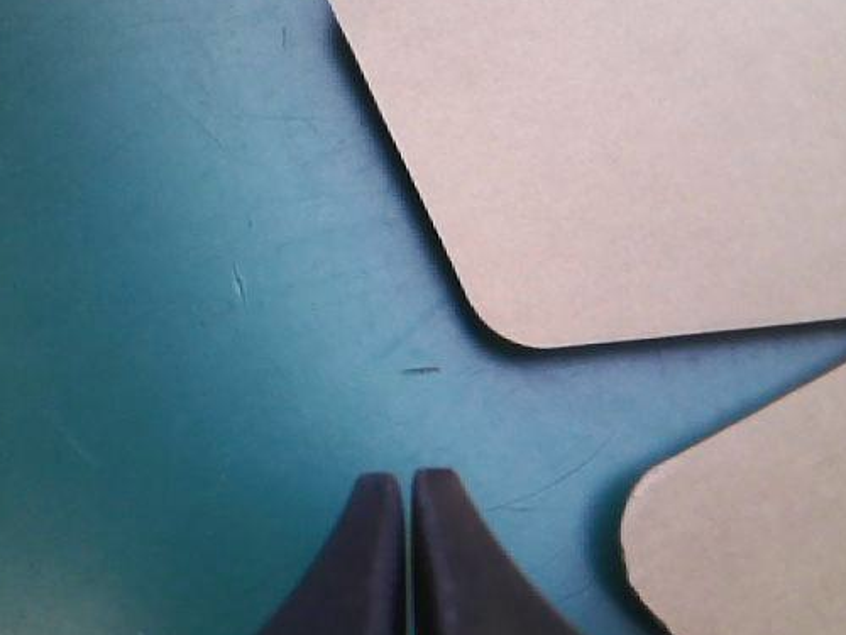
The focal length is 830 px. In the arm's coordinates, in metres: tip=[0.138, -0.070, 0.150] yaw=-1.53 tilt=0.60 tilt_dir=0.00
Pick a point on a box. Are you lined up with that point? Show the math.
Box: pixel (660, 136)
Going straight down, the gripper lands at: (397, 525)
Offset right in the image ~ 0.072 m
Offset up in the image ~ 0.099 m
Image right, in the arm's axes = (cos(yaw), sin(yaw)) = (cos(-1.53), sin(-1.53)) = (0.041, -0.999)
Image up, in the arm's axes = (-sin(yaw), cos(yaw)) = (0.999, 0.041)
Move = offset right * image right + offset up * image up = 0.072 * (0.041, -0.999) + 0.099 * (0.999, 0.041) = (0.102, -0.068) m
Target = tip + move = (0.138, -0.070) + (0.102, -0.068) = (0.240, -0.138) m
Distance to move = sqrt(0.102**2 + (-0.068)**2) = 0.123 m
Lined up (within 0.02 m)? 0.123 >= 0.02, so no
